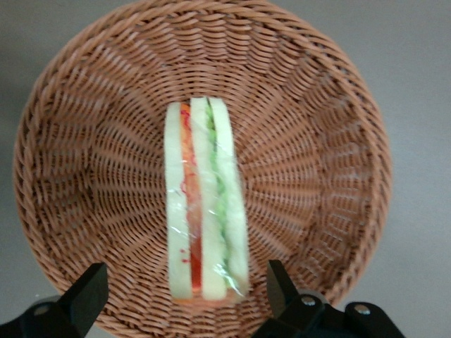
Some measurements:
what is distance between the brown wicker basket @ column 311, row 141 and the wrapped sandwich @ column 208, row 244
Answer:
It's about 14.2 centimeters.
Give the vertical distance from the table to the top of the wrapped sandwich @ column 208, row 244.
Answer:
It reaches 12.4 centimeters.
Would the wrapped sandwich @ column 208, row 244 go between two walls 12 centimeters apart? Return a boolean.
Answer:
true
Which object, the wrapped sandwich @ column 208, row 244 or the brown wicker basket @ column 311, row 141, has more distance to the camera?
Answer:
The more distant is the brown wicker basket.
